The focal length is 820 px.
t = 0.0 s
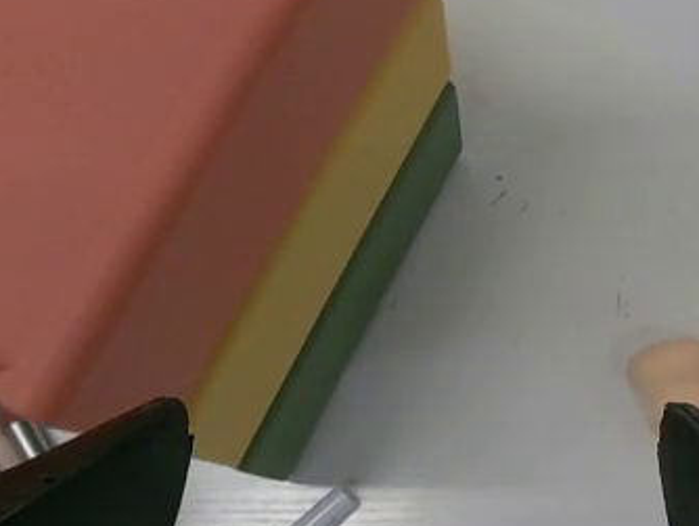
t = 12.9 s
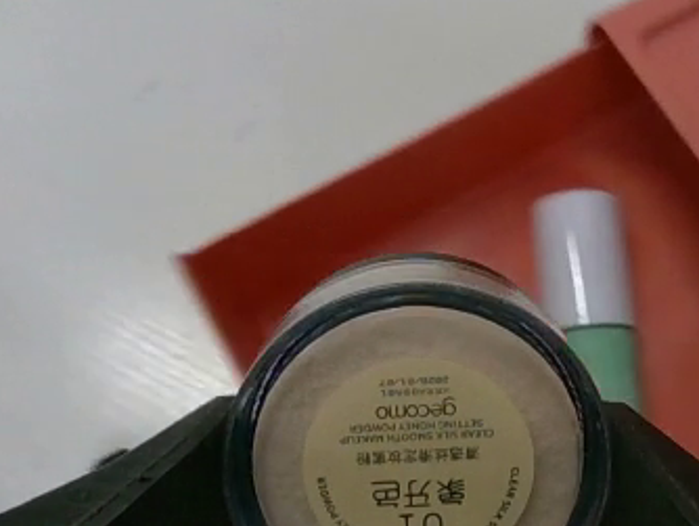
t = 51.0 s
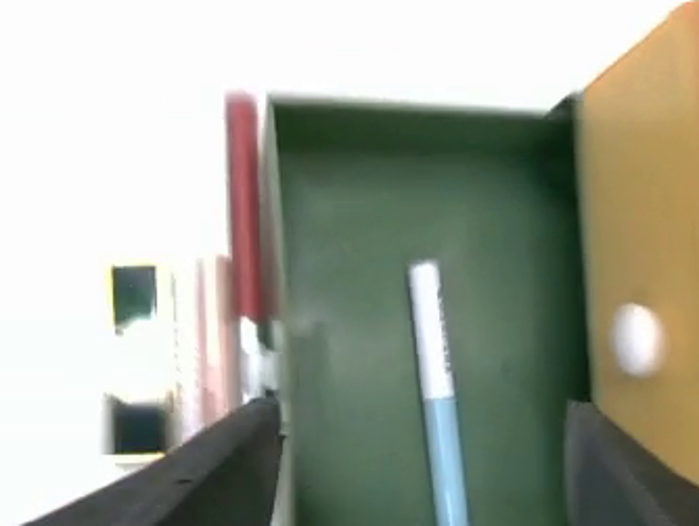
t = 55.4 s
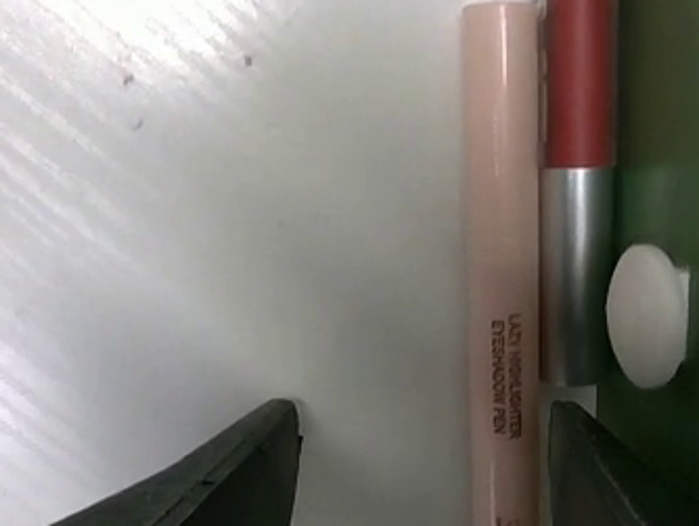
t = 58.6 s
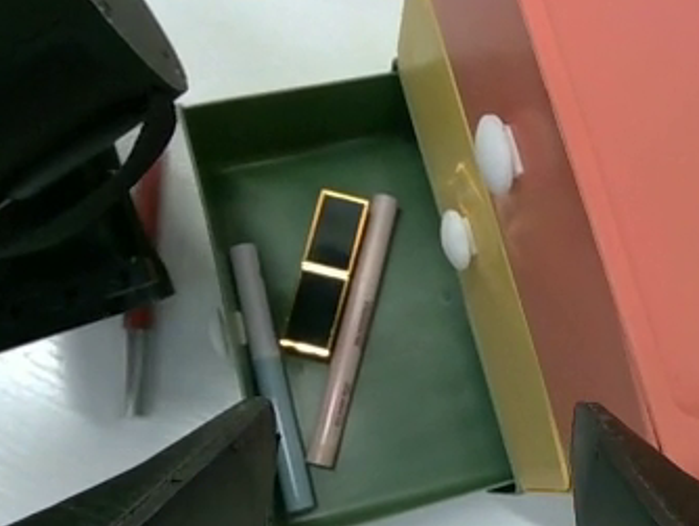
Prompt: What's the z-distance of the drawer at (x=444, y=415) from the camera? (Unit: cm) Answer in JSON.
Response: {"value_cm": 38}

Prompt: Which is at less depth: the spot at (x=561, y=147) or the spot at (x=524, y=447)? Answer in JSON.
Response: {"value": "spot at (x=561, y=147)"}

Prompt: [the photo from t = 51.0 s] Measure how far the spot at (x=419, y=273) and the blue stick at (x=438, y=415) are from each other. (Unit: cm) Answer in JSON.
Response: {"value_cm": 6}

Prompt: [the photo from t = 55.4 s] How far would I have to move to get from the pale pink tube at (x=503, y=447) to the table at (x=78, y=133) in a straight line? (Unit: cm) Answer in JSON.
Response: {"value_cm": 9}

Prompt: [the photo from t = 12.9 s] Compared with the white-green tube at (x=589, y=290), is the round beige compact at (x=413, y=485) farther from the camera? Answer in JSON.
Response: {"value": false}

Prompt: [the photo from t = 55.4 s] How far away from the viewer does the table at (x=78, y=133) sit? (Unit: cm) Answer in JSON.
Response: {"value_cm": 14}

